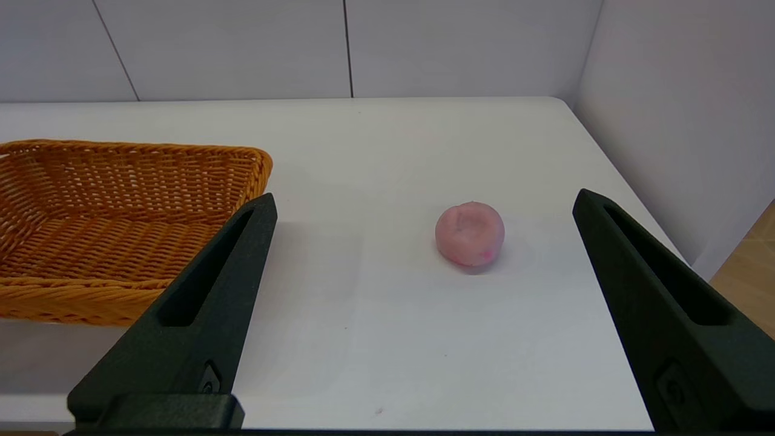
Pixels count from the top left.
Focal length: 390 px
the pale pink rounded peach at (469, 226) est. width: 6 centimetres
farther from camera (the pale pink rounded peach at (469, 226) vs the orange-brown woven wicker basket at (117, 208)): the orange-brown woven wicker basket
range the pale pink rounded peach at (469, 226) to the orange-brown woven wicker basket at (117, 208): 36 centimetres
